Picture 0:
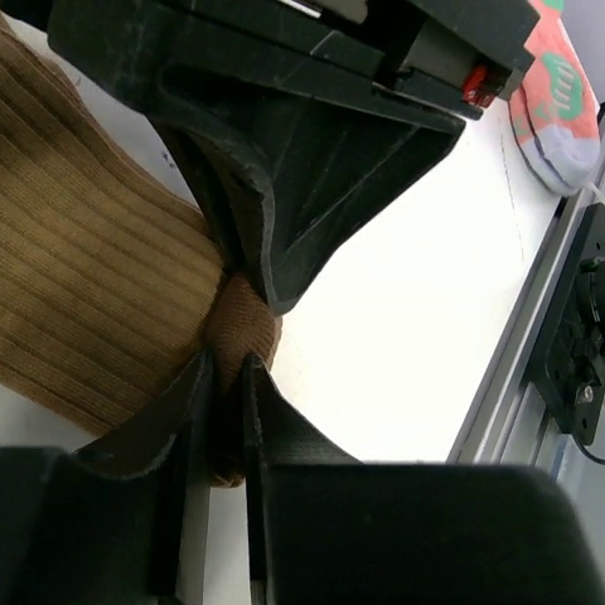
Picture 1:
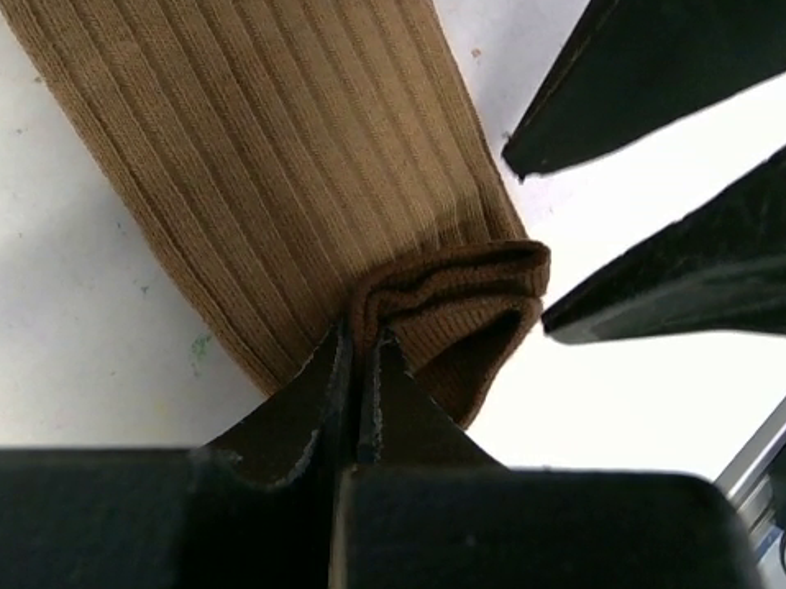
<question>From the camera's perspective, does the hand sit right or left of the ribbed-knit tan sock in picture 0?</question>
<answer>Right.</answer>
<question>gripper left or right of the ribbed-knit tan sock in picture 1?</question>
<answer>Right.</answer>
